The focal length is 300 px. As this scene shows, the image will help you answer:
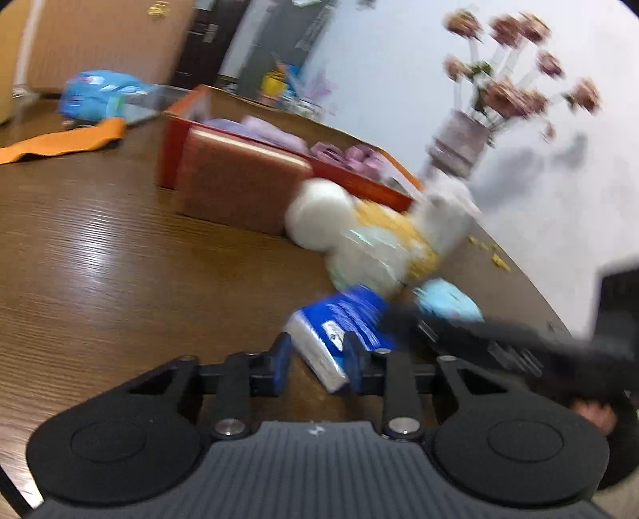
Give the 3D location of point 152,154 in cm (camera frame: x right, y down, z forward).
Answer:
(-18.8, -12.7, 28.4)

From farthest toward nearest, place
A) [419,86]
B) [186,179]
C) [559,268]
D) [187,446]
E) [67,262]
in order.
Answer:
[419,86] → [559,268] → [186,179] → [67,262] → [187,446]

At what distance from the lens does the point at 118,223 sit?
18.7 cm

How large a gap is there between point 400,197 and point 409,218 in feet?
0.117

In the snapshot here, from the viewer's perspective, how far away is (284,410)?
0.474 feet

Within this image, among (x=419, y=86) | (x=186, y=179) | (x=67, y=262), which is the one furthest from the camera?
(x=419, y=86)

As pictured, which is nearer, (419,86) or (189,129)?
(189,129)

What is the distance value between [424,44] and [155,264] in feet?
4.958

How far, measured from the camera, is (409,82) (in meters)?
1.163

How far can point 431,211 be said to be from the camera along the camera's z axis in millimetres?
258

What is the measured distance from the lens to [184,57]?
3.210m

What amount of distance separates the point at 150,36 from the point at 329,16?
2779 millimetres

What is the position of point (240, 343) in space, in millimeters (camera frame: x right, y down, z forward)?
(-45, 45, 165)

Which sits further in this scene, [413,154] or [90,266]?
[413,154]

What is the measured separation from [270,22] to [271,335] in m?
3.034

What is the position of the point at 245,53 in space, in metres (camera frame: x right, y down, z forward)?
(-1.056, -3.086, 3.439)

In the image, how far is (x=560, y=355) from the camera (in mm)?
88

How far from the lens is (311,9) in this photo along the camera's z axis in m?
2.060

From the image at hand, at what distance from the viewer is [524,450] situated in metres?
0.042

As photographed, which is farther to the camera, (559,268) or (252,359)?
(559,268)

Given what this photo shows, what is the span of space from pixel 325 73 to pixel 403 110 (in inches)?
46.94

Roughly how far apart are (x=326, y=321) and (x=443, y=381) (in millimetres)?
95

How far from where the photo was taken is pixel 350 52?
169.4 cm
